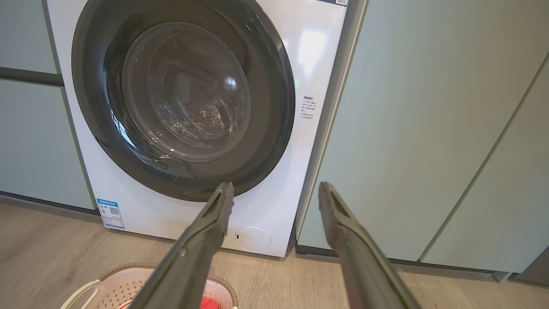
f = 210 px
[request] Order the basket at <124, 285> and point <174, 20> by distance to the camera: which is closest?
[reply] Point <174, 20>, by the look of it.
